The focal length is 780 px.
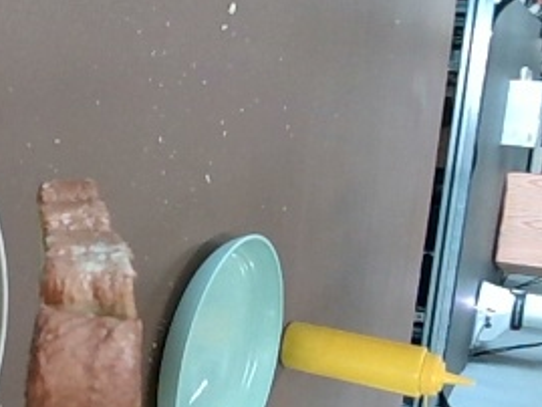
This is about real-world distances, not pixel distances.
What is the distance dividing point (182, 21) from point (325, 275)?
48.0 cm

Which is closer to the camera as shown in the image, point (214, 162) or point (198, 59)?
point (198, 59)

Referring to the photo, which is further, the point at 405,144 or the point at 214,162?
the point at 405,144

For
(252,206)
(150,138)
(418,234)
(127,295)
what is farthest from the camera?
(418,234)

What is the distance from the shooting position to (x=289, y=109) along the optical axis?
2.364ft

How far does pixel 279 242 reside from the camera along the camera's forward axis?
0.75m

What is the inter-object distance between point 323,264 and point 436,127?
2.240 feet

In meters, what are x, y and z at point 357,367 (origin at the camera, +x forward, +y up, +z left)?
(0.735, -0.151, -0.077)

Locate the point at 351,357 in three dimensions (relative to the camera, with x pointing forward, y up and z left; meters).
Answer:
(0.738, -0.142, -0.072)

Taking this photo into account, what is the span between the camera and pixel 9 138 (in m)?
0.36

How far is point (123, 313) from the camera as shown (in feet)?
0.46

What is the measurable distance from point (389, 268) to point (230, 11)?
78.1 cm

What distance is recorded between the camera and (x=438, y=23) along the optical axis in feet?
4.50

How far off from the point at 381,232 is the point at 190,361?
0.66 metres

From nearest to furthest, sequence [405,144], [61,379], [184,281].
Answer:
[61,379] < [184,281] < [405,144]

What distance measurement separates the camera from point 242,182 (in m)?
0.64

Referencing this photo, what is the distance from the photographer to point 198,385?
23.44 inches

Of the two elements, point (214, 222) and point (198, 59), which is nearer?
point (198, 59)

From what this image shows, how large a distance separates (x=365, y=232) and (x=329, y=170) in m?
0.24

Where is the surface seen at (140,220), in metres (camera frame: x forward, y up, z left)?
(0.490, -0.011, 0.083)

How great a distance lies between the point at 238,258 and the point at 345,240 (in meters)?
0.39

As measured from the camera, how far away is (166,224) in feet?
1.72

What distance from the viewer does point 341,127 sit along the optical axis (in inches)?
35.47
